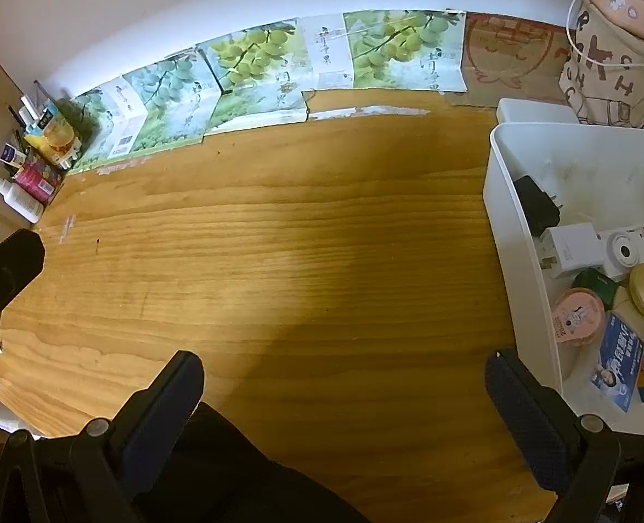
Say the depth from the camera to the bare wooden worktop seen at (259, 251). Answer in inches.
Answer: 13.5
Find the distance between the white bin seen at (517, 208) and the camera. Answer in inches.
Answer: 8.4
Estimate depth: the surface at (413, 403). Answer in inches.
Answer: 10.1
